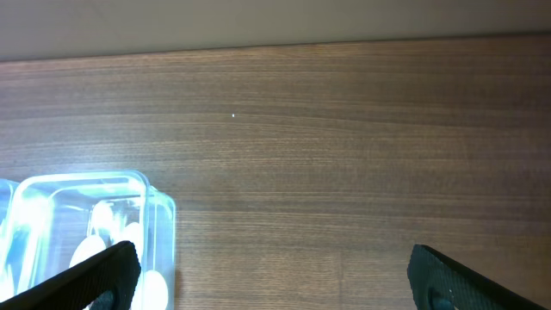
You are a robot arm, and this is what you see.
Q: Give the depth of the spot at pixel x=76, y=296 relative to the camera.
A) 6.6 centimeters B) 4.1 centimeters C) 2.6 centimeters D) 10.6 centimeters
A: A
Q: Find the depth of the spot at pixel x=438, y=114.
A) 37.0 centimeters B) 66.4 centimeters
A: A
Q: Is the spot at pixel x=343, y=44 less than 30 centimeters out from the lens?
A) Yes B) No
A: B
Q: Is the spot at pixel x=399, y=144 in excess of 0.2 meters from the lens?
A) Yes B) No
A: A
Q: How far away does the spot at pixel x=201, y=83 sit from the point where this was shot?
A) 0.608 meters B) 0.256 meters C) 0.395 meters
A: C
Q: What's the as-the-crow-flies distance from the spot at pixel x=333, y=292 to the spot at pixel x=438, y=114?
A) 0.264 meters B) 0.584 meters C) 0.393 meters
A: A
